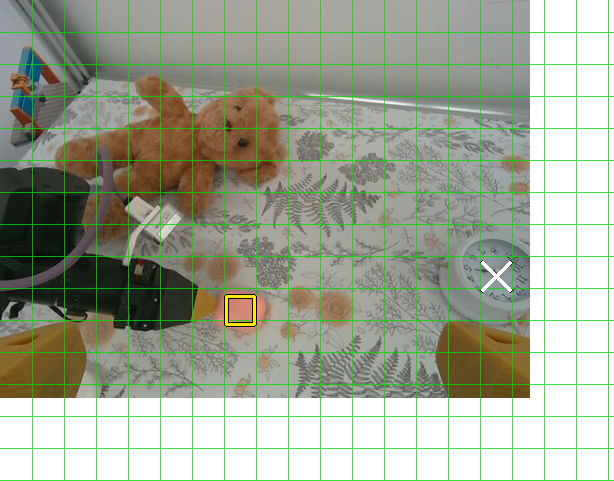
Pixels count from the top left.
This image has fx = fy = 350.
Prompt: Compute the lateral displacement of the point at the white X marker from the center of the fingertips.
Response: right: 9.2 in

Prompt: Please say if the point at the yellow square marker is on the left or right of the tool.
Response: left

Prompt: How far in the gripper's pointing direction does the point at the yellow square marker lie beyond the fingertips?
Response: ~9.3 in

